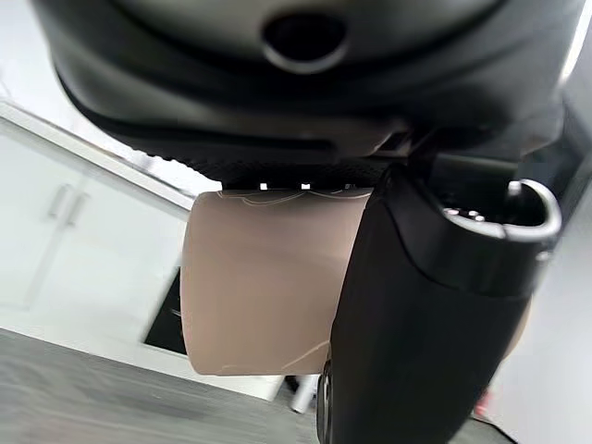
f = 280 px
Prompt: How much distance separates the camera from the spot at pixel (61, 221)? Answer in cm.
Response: About 101.2cm from the camera.

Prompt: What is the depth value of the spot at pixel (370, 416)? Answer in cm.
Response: 6.8cm from the camera.

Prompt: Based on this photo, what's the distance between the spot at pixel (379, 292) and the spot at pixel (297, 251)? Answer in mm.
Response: I'd say 36mm.

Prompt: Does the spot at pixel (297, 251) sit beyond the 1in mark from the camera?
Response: Yep

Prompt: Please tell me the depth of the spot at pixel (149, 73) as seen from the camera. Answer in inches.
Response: Looks like 1.8in.

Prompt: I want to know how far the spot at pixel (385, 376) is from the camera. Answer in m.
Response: Its depth is about 0.062m.

